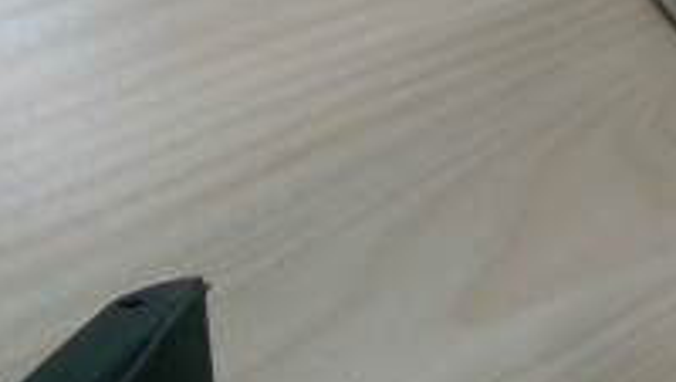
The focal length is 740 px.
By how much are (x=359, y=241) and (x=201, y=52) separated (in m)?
0.065

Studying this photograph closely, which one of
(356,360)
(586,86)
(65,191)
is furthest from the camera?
(586,86)

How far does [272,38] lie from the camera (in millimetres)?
188

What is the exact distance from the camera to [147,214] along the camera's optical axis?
155 millimetres

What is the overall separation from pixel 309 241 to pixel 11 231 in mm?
57

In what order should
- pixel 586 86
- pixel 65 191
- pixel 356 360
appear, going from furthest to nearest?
pixel 586 86 → pixel 65 191 → pixel 356 360

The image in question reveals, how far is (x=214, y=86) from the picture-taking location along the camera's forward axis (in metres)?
0.178

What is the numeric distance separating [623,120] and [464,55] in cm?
4.3

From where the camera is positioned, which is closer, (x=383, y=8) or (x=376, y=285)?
(x=376, y=285)

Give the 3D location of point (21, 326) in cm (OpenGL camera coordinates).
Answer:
(-5.6, -2.5, -13.8)

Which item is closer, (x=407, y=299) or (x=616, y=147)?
(x=407, y=299)

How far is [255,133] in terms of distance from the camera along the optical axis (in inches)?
6.66

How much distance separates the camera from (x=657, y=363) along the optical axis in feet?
0.450

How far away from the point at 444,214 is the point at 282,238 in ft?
0.115

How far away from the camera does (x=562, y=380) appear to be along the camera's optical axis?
134 millimetres

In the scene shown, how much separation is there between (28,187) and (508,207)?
10.0 centimetres

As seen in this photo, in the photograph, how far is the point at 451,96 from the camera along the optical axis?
180 millimetres

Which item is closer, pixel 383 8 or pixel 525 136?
pixel 525 136

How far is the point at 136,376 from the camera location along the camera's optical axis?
0.246ft

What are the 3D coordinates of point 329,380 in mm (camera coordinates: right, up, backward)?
(-1, -35, -133)

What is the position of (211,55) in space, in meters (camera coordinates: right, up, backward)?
(-0.029, 0.032, -0.184)

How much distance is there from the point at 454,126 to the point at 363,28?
0.125ft

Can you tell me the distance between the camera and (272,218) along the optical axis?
155 mm
